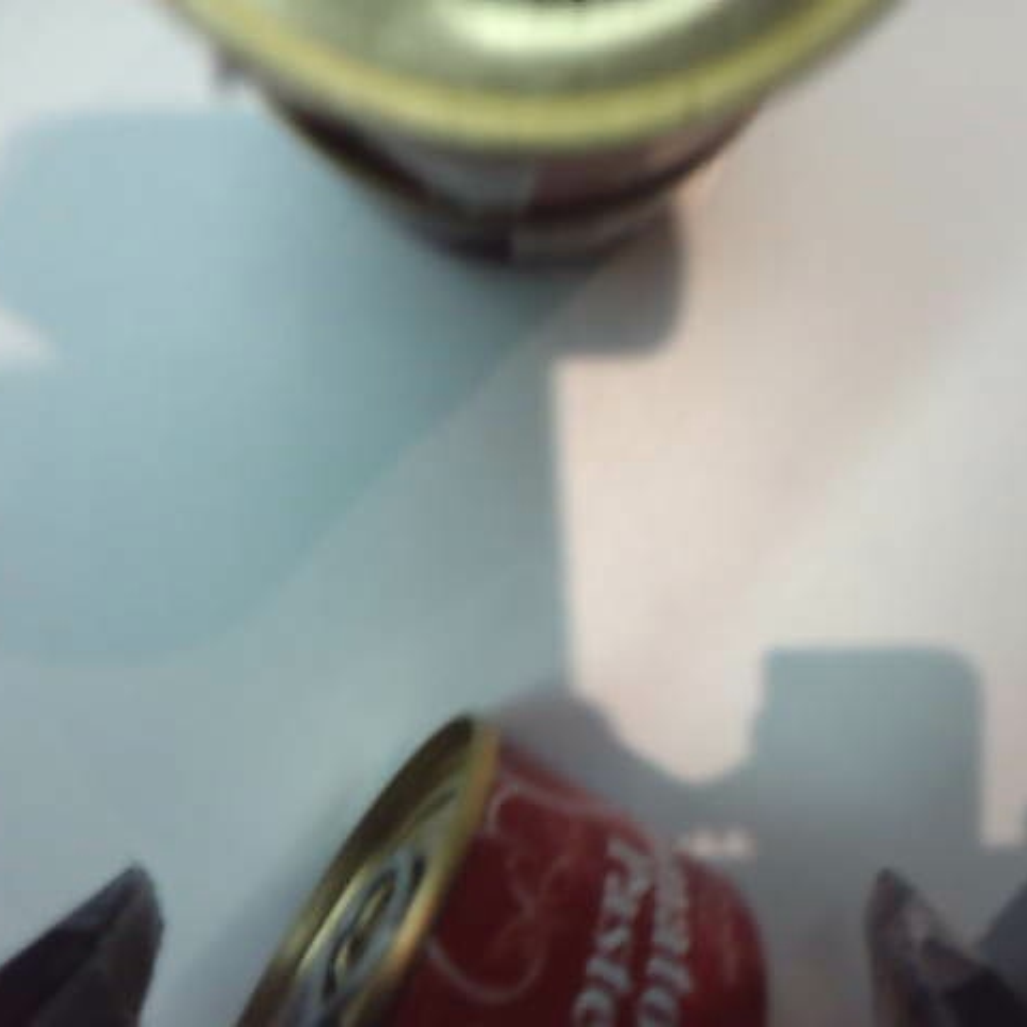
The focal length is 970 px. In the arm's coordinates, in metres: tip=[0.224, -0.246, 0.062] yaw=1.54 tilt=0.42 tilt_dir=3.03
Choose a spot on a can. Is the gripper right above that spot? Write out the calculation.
Can: pixel (493, 897)
Going straight down, the gripper lands at: (509, 905)
Error right in the image ≈ -0.002 m
Error up in the image ≈ 0.004 m
Image right, in the arm's axes = (cos(yaw), sin(yaw)) = (cos(1.54), sin(1.54)) = (0.031, 1.000)
Image up, in the arm's axes = (-sin(yaw), cos(yaw)) = (-1.000, 0.031)
Move = error right × image right + error up × image up = -0.002 × (0.031, 1.000) + 0.004 × (-1.000, 0.031) = (-0.004, -0.002) m
Goal = tip + move = (0.224, -0.246) + (-0.004, -0.002) = (0.220, -0.248) m
Length of the move = √((-0.004)² + (-0.002)²) = 0.004 m
Lined up (within 0.02 m)? 0.004 < 0.02, so yes
